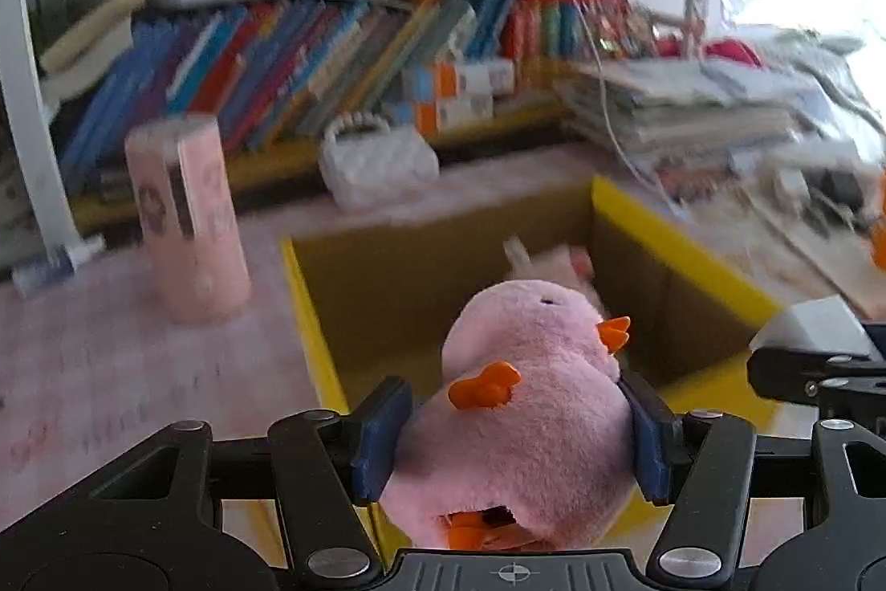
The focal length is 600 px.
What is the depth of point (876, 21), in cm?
182.3
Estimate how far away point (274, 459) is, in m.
0.08
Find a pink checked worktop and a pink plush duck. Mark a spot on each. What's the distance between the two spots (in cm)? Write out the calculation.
Pink checked worktop: at (71, 371), depth ~ 39.2 cm
Pink plush duck: at (530, 411), depth ~ 11.2 cm
Difference in the image plane ~ 38.2 cm
Depth difference = 39.2 - 11.2 = 28.0 cm
Distance = sqrt(difference in the image plane**2 + depth difference**2) = sqrt(38.2**2 + 28.0**2) = 47.4 cm
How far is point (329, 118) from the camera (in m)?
0.74
